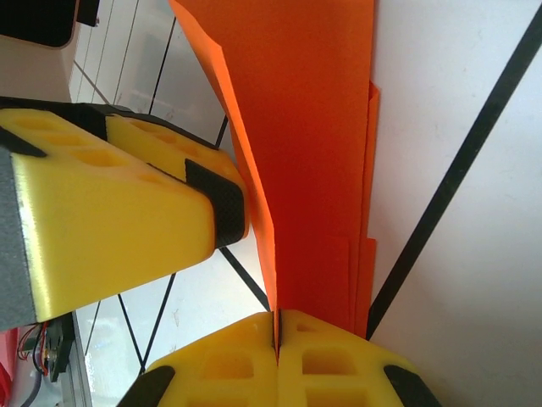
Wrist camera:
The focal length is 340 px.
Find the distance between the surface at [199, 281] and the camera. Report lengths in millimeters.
151 millimeters
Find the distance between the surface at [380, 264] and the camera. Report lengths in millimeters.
83 millimeters
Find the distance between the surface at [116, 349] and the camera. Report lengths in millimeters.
230 millimeters
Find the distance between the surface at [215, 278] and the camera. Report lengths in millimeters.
141 millimeters
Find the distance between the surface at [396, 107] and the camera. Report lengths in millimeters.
84 millimeters
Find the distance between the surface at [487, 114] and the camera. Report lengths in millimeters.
68 millimeters
